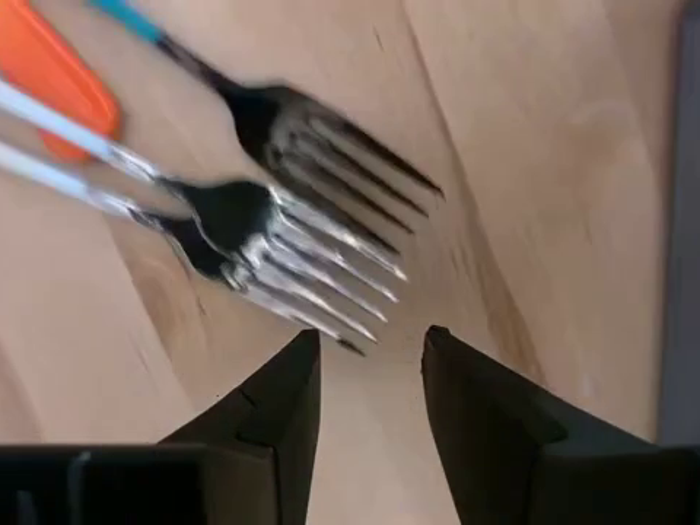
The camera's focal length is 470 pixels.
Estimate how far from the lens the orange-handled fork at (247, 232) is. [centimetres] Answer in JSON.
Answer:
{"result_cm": 12.0}
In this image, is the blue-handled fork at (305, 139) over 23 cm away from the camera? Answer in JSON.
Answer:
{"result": false}
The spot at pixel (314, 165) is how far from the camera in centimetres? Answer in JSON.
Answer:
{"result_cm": 12.0}
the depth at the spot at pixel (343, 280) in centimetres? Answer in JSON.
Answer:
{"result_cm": 12.4}
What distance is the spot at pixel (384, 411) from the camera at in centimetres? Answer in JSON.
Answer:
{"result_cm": 13.1}
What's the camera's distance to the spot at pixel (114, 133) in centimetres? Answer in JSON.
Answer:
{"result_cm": 11.8}
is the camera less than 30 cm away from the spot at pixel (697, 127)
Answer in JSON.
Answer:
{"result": true}
